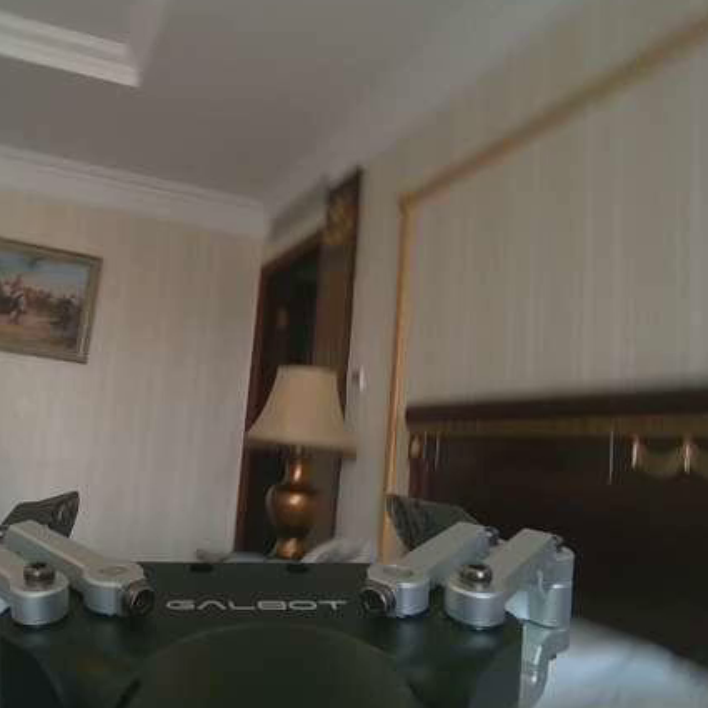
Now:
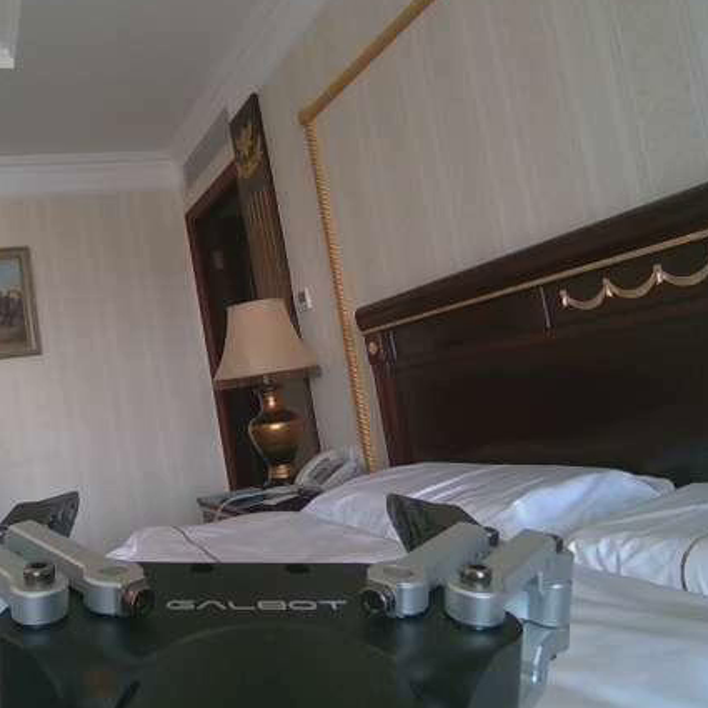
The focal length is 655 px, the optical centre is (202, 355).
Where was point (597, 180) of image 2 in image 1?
[699, 339]
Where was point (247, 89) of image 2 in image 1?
[353, 161]
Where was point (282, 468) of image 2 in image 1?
[290, 544]
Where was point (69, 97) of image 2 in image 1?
[180, 127]
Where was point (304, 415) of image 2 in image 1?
[326, 495]
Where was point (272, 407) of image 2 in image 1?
[297, 478]
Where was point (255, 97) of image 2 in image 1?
[359, 171]
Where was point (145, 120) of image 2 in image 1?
[247, 167]
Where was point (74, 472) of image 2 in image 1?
[84, 487]
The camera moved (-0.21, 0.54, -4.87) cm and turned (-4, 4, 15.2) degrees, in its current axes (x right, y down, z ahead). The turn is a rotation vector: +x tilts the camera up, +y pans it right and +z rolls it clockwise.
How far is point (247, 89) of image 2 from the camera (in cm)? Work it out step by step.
Match in image 1: (353, 161)
Lens distortion: small
Without the rotation = (353, 161) rotated by (4, -4, -15.2) degrees = (247, 85)
Shift in y = 85 - 89 = -4 px, too small to triangulate
Estimated depth ≈ 293.8 cm
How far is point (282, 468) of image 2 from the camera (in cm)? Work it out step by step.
Match in image 1: (290, 544)
Lens distortion: small
Without the rotation = (290, 544) rotated by (4, -4, -15.2) degrees = (283, 472)
Shift in y = 472 - 468 = 4 px, too small to triangulate
Estimated depth ≈ 256.2 cm
